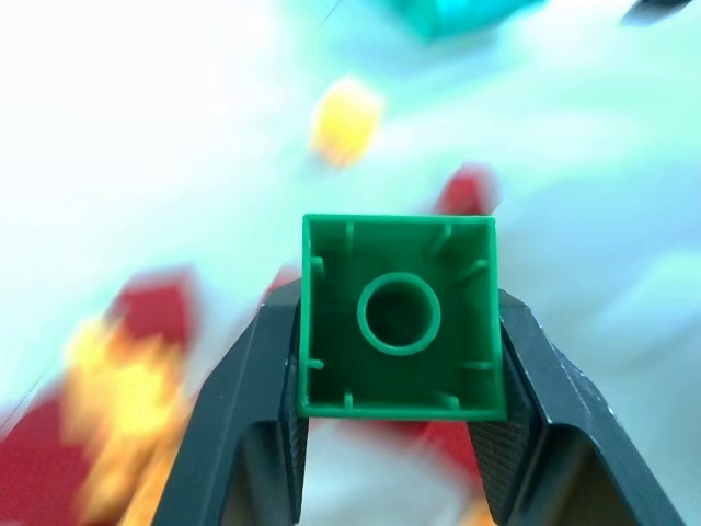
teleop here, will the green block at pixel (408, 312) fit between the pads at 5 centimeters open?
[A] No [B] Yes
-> B
